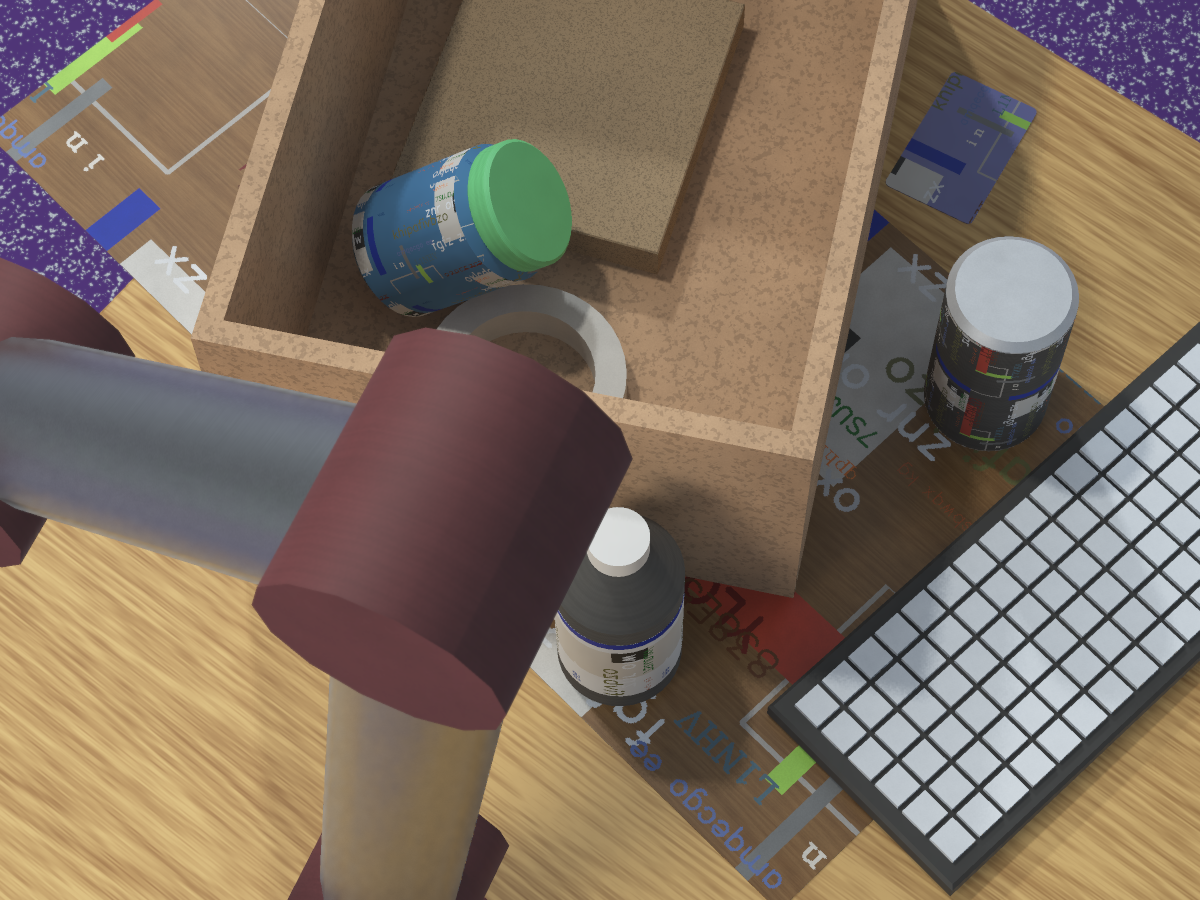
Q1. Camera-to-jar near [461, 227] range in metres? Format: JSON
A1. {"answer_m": 1.38}

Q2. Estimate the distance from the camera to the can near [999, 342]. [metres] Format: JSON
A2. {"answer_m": 1.33}

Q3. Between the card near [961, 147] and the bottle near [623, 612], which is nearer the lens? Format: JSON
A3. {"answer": "bottle"}

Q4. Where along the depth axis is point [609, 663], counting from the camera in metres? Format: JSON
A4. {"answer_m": 1.32}

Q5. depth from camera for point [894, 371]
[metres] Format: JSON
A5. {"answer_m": 1.46}

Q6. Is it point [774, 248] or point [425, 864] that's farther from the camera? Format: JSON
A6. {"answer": "point [774, 248]"}

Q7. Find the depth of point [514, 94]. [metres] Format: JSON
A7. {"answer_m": 1.50}

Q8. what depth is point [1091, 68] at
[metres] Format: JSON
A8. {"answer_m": 2.64}

